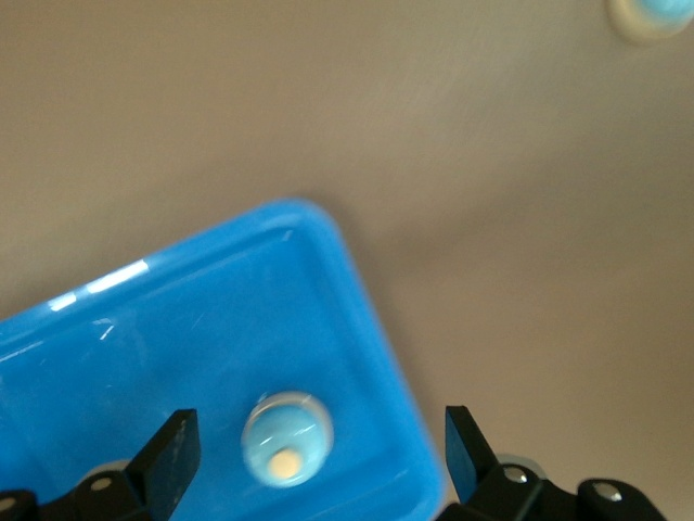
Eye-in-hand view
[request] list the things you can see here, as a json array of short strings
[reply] ["blue tray", "small round light-blue object with a pale centre in the tray", "partly visible round pale and light-blue object at the top right", "black gripper fingers", "tan surface"]
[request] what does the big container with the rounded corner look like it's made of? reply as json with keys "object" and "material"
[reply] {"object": "container", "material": "plastic"}
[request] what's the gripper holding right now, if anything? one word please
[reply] nothing
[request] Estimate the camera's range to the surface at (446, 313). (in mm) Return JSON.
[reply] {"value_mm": 328}
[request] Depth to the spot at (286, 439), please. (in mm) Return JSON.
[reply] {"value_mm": 290}
